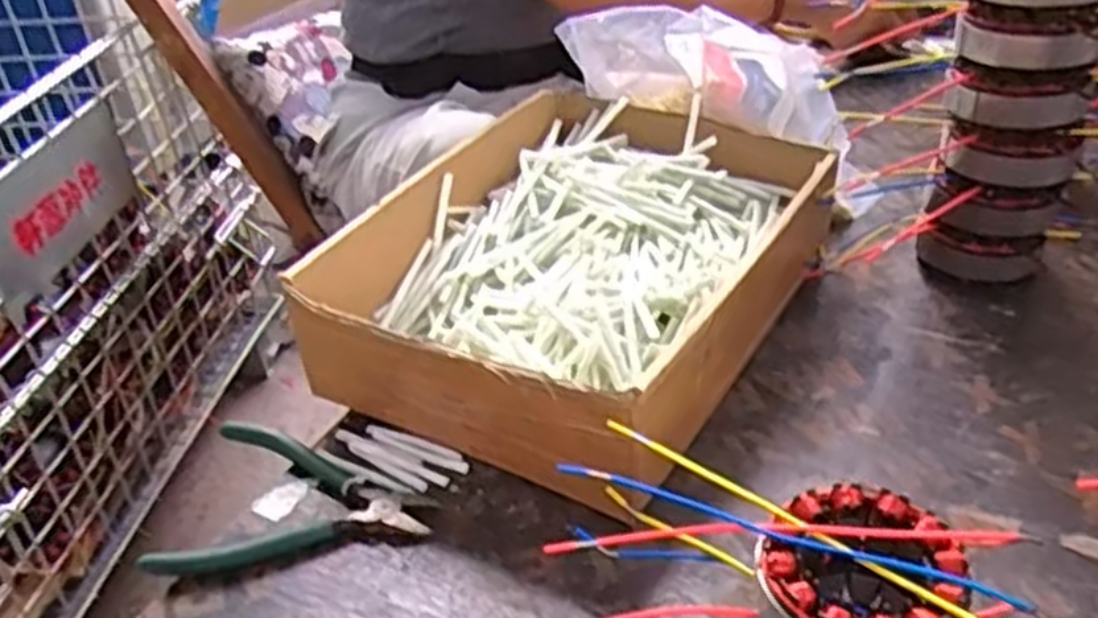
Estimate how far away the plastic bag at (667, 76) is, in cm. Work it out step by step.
Endpoints: (554, 29), (834, 101)
Real size ≈ 21.8 cm
Size in pixels = √((834 - 554)² + (101 - 29)²) = 289 px
Focal length ≈ 990 px
Depth = focal length × real size / size in pixels = 990 × 21.8 / 289 = 74.7 cm
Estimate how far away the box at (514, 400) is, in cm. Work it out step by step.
Endpoints: (303, 258), (707, 422)
Real size ≈ 29.1 cm
Size in pixels = √((707 - 303)² + (422 - 258)²) = 436 px
Depth = focal length × real size / size in pixels = 990 × 29.1 / 436 = 66.1 cm
